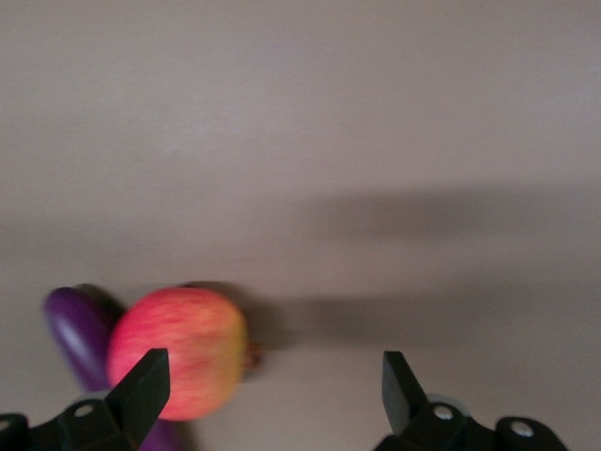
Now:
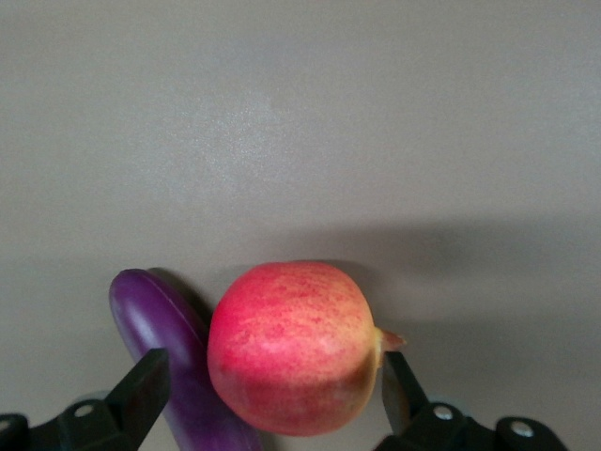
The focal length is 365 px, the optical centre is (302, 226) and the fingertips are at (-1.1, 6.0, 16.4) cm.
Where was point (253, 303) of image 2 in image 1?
[135, 327]
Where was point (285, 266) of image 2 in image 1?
[169, 295]
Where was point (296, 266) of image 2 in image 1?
[178, 294]
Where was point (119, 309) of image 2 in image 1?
[51, 323]
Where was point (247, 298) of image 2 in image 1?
[132, 322]
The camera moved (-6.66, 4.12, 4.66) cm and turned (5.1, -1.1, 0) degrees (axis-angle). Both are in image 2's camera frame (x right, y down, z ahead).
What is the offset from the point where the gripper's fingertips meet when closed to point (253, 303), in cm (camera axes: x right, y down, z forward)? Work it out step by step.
In image 1: (135, 327)
Lens distortion: small
Without the rotation = (135, 327) rotated by (-5.1, 1.1, 0) degrees = (139, 362)
Disparity in x = 139 − 253 = -114 px
Pixels from centre = 139 − 302 = -163 px
Depth = (focal length × move right − pixels from centre × move ahead) ÷ disparity = (365 × (-6.66) − (-163) × 4.66) ÷ (-114) = (-2430.9 − (-759.58)) ÷ (-114) = -1671.32 ÷ (-114) = 14.7 cm
Right of the camera = (x − centre x) × depth ÷ focal length = (253 − 302) × 14.7 ÷ 365 = -2.0 cm
Down from the camera = (y − centre y) × depth ÷ focal length = (303 − 226) × 14.7 ÷ 365 = 3.1 cm
From the fingertips = (right, down, depth) − fingertips = (-2.0, 3.1, 14.7) − (-1.1, 6.0, 16.4) = (-0.9, -2.9, -1.7) cm
Between the fingers? no
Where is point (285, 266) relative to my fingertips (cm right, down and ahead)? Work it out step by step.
In image 1: (169, 295)
Lens distortion: small
Without the rotation = (169, 295) rotated by (-5.1, 1.1, 0) degrees = (174, 329)
Disparity in x = 174 − 285 = -111 px
Pixels from centre = 174 − 302 = -128 px
Depth = (focal length × move right − pixels from centre × move ahead) ÷ disparity = (365 × (-6.66) − (-128) × 4.66) ÷ (-111) = (-2430.9 − (-596.48)) ÷ (-111) = -1834.42 ÷ (-111) = 16.5 cm
Right of the camera = (x − centre x) × depth ÷ focal length = (285 − 302) × 16.5 ÷ 365 = -0.8 cm
Down from the camera = (y − centre y) × depth ÷ focal length = (266 − 226) × 16.5 ÷ 365 = 1.8 cm
From the fingertips = (right, down, depth) − fingertips = (-0.8, 1.8, 16.5) − (-1.1, 6.0, 16.4) = (0.3, -4.2, 0.1) cm
Between the fingers? no
